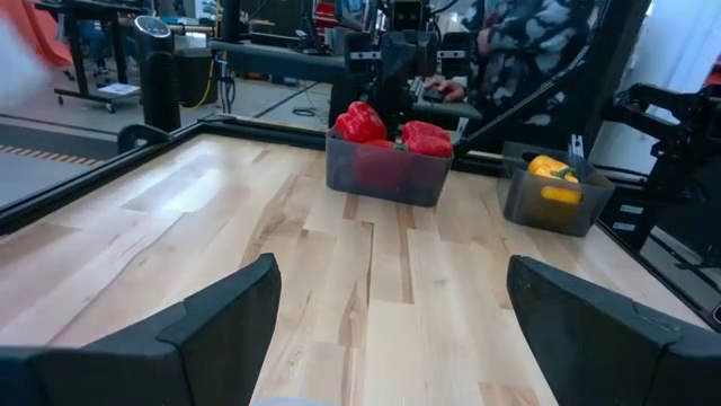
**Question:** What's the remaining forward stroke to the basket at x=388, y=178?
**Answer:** 437 mm

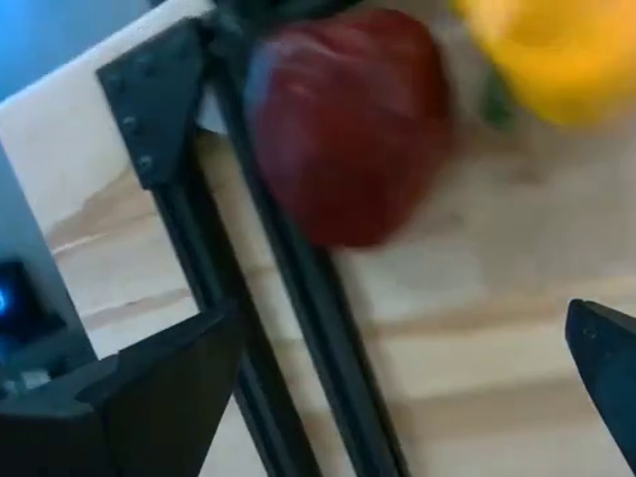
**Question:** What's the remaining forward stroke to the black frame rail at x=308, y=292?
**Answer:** 93 mm

